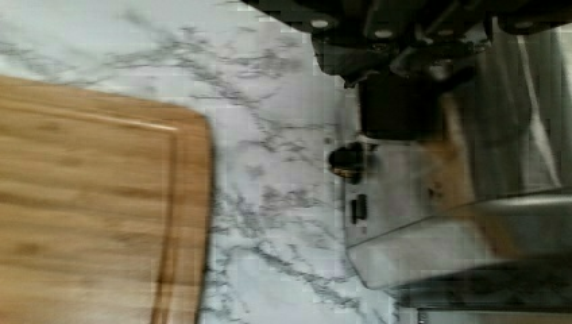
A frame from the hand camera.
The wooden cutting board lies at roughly 27 cm from the camera.
